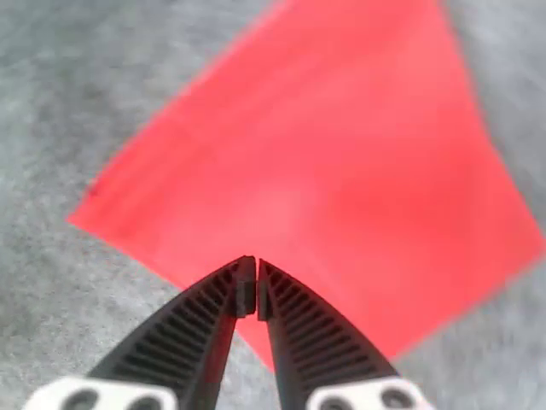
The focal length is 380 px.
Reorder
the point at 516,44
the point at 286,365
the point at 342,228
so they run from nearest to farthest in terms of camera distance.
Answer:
the point at 286,365 → the point at 516,44 → the point at 342,228

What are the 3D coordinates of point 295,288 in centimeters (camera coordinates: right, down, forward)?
(0.5, 2.5, 11.7)

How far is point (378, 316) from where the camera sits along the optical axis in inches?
8.30

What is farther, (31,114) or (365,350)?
(31,114)

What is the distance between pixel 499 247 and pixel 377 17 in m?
0.126

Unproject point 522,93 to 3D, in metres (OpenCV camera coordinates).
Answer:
(0.102, -0.047, 0.163)

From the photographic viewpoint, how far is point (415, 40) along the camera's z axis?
155mm

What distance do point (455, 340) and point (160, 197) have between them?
6.95 inches

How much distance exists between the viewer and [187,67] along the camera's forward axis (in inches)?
6.21

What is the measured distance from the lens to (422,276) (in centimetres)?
20.1

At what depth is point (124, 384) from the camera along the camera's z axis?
7.5cm

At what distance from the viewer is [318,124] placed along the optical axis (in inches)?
6.70

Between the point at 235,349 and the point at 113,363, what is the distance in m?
0.145

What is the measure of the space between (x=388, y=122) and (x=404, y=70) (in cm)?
2.2

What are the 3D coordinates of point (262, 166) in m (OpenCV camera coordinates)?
(-0.008, -0.018, 0.178)

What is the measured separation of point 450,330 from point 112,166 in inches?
7.66

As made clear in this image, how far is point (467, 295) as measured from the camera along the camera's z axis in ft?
0.673

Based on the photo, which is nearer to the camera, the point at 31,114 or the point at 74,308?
the point at 31,114

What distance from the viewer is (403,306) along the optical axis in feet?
0.684

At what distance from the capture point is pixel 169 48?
15.4 cm

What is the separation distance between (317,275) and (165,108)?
0.362 ft

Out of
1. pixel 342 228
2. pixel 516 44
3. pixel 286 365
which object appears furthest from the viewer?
pixel 342 228
